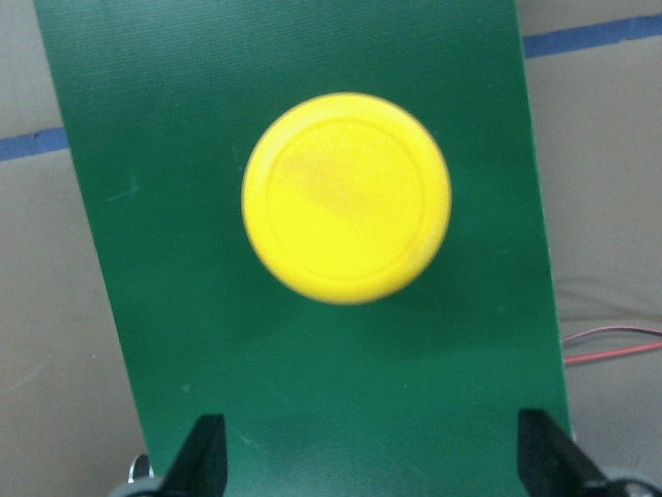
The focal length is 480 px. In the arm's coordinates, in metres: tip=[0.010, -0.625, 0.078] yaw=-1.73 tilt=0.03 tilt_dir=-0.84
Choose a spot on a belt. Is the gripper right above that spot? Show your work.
Belt: pixel (372, 465)
Going straight down, the gripper lands at: (366, 409)
Gap right in the image ~ 0.001 m
Gap up in the image ~ -0.021 m
Image right, in the arm's axes = (cos(yaw), sin(yaw)) = (cos(-1.73), sin(-1.73)) = (-0.159, -0.987)
Image up, in the arm's axes = (-sin(yaw), cos(yaw)) = (0.987, -0.159)
Move = gap right * image right + gap up * image up = 0.001 * (-0.159, -0.987) + (-0.021) * (0.987, -0.159) = (-0.021, 0.002) m
Goal = tip + move = (0.010, -0.625) + (-0.021, 0.002) = (-0.011, -0.623) m
Distance to move = sqrt((-0.021)**2 + 0.002**2) = 0.021 m
Lined up (within 0.02 m)? 0.021 >= 0.02, so no
